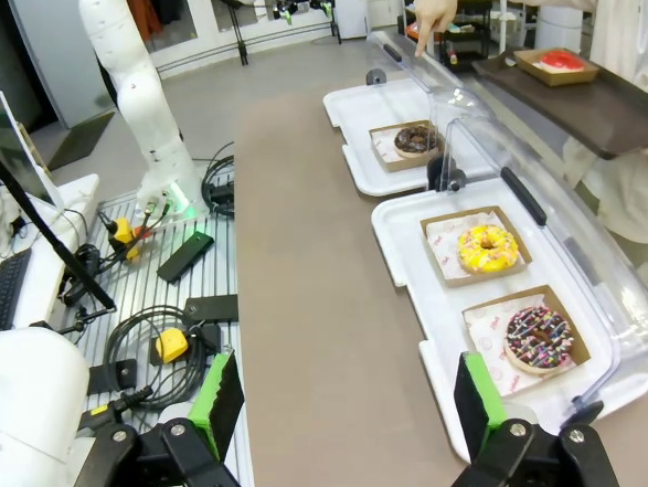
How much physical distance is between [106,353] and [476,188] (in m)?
0.81

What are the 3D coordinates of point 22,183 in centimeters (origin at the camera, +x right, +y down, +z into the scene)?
(-73.8, -14.9, 77.3)

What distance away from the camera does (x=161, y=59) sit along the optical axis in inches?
142.29

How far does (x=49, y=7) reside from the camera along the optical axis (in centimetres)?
278.7

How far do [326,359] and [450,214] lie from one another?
0.31 metres

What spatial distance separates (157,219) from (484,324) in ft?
2.75

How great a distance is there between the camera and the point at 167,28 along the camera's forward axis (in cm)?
340.1

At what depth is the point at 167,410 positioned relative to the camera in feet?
2.10

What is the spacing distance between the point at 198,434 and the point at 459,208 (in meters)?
0.64

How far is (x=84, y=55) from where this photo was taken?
326.2 centimetres

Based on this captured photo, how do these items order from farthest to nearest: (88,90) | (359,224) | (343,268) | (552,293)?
(88,90) → (359,224) → (343,268) → (552,293)

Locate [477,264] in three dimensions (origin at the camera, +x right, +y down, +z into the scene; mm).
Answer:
(224, 30, 553)

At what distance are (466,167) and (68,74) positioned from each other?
4298 millimetres

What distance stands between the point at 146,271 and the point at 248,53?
353.9 centimetres

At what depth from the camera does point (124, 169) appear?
2.77 meters

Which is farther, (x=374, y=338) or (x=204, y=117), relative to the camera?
(x=204, y=117)

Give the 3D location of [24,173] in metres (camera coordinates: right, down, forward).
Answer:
(-0.721, -0.171, 0.761)

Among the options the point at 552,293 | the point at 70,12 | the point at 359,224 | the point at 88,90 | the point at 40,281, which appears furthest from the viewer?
the point at 88,90

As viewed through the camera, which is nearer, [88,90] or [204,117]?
[204,117]

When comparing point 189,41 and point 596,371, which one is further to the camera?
point 189,41

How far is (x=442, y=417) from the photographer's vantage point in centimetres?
44.2

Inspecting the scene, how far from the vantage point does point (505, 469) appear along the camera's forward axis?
2.86 inches

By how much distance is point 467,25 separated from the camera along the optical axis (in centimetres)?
272.3
